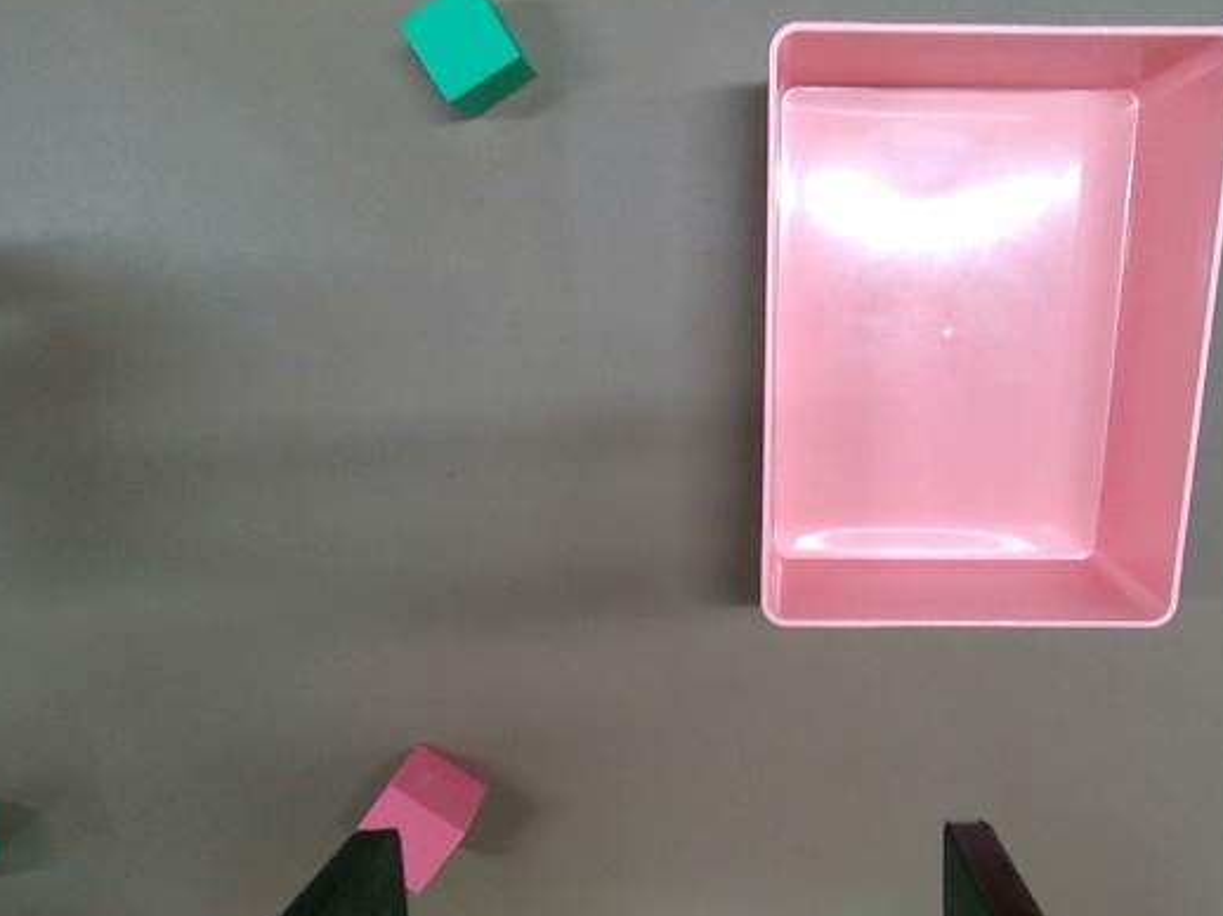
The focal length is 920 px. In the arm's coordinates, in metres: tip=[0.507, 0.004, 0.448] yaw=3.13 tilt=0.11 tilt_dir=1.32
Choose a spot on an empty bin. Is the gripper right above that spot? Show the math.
Empty bin: pixel (990, 610)
Going straight down, the gripper lands at: (729, 441)
Offset right in the image ≈ 0.158 m
Offset up in the image ≈ -0.093 m
Image right, in the arm's axes = (cos(yaw), sin(yaw)) = (cos(3.13), sin(3.13)) = (-1.000, 0.012)
Image up, in the arm's axes = (-sin(yaw), cos(yaw)) = (-0.012, -1.000)
Move = offset right × image right + offset up × image up = 0.158 × (-1.000, 0.012) + (-0.093) × (-0.012, -1.000) = (-0.157, 0.095) m
Target = tip + move = (0.507, 0.004) + (-0.157, 0.095) = (0.350, 0.099) m
Length of the move = √((-0.157)² + 0.095²) = 0.184 m
Lined up (within 0.02 m)? 0.184 ≥ 0.02, so no
